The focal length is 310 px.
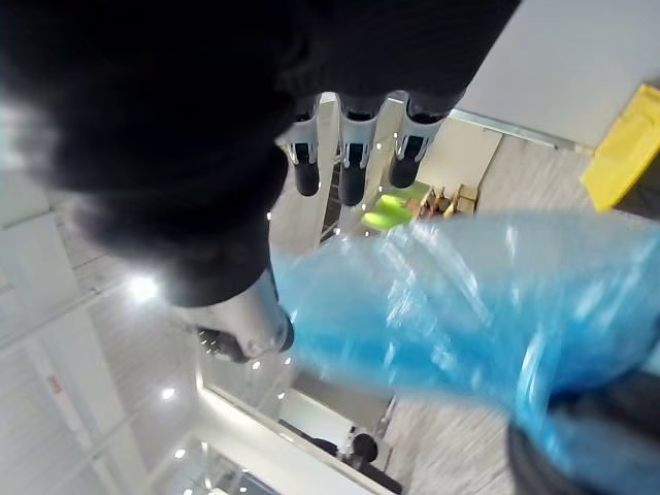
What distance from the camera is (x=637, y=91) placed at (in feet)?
3.32

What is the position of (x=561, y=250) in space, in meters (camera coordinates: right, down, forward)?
(0.084, -0.003, 0.107)

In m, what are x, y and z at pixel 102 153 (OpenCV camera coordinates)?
(-0.026, -0.013, 0.038)

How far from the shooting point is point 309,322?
0.385ft

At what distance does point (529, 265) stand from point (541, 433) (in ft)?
0.18

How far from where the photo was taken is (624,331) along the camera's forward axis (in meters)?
0.09

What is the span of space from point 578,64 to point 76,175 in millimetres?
1547

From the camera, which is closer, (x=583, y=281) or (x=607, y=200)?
(x=583, y=281)

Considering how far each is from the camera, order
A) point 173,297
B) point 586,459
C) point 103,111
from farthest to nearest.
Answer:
point 586,459 → point 173,297 → point 103,111

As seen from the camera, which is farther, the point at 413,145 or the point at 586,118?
the point at 586,118

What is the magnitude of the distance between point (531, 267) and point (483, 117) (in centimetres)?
143.2

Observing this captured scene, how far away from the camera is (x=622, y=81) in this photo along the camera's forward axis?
103.9 cm

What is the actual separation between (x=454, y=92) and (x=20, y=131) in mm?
73

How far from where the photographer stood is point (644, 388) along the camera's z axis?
0.09 meters

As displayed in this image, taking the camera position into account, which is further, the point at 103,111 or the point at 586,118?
the point at 586,118

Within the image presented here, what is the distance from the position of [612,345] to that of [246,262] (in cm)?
10.6

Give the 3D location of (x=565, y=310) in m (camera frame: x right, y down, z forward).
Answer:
(0.077, 0.017, 0.097)

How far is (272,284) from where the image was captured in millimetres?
89

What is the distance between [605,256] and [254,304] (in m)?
0.11

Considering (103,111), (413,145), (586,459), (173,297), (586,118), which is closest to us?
(103,111)

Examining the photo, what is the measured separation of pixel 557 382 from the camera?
9.2 centimetres

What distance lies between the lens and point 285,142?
0.16m

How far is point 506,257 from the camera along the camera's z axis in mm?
112
